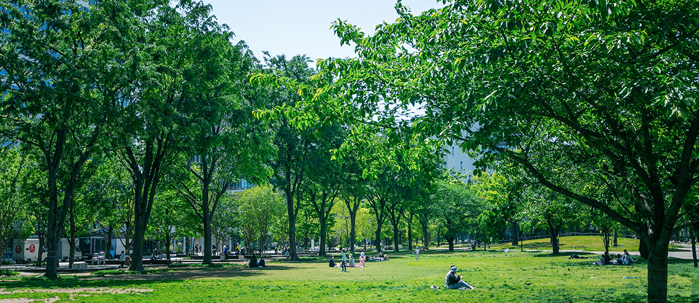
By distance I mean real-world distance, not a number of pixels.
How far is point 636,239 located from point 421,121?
71.4 meters

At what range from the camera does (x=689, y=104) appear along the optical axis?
6.17 m

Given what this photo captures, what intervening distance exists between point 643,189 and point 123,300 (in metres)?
13.9

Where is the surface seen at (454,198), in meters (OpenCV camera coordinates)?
(14.46, 6.53, 70.19)

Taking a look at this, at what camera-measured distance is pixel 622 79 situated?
329 inches

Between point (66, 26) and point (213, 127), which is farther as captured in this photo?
point (213, 127)

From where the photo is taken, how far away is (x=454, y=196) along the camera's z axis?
231ft

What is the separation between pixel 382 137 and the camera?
23.6m

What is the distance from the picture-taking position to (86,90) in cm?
2102

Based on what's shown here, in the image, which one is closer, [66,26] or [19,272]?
[66,26]

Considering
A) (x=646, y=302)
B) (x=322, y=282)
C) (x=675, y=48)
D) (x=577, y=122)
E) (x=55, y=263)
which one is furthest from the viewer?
(x=55, y=263)

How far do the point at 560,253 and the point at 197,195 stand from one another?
109 ft

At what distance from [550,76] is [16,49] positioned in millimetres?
21549

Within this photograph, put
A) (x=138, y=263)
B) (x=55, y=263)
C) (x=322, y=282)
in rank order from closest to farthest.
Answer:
(x=322, y=282) < (x=55, y=263) < (x=138, y=263)

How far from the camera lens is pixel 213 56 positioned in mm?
26578

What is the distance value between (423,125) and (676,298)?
32.0 ft

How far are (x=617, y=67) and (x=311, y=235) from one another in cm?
6954

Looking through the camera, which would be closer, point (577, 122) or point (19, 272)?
point (577, 122)

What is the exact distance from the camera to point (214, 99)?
2686 centimetres

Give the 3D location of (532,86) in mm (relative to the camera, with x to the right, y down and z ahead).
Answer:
(3030, -1078, 8469)

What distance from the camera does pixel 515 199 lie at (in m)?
11.7

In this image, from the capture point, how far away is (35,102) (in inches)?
822

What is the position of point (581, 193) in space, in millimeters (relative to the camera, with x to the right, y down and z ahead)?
(8159, 1464, 17938)
